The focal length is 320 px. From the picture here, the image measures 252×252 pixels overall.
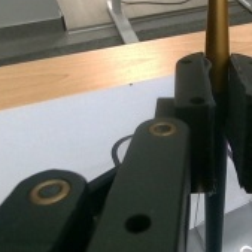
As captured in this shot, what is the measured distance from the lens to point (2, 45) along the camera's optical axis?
5.340 ft

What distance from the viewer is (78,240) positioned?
0.206 ft

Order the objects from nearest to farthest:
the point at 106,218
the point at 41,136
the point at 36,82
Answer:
the point at 106,218, the point at 41,136, the point at 36,82

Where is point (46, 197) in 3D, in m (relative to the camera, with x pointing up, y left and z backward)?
(-0.013, 0.014, -0.066)

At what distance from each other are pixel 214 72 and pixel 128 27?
156.8cm

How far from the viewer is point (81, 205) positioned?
0.211 ft

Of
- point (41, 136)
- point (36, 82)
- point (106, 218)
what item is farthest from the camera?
point (36, 82)

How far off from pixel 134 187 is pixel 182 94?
0.036 metres

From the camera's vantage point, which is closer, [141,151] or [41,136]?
[141,151]

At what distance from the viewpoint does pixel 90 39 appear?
1626 millimetres

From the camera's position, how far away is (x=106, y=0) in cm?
192.2

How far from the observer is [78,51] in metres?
1.557

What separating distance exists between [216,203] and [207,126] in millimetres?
42

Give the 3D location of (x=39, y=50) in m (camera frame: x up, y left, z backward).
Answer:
(0.349, 0.382, -1.582)

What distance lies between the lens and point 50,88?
1.155 ft

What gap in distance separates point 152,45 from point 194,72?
1.015 feet

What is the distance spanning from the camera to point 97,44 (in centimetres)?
160.1

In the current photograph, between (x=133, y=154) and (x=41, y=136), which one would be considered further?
(x=41, y=136)

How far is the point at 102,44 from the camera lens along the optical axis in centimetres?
159.0

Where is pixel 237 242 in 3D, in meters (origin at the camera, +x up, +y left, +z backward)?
(-0.072, -0.069, -0.193)

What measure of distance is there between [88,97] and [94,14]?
1.619m

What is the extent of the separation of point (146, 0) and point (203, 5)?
1.105 feet

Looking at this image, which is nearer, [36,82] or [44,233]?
[44,233]
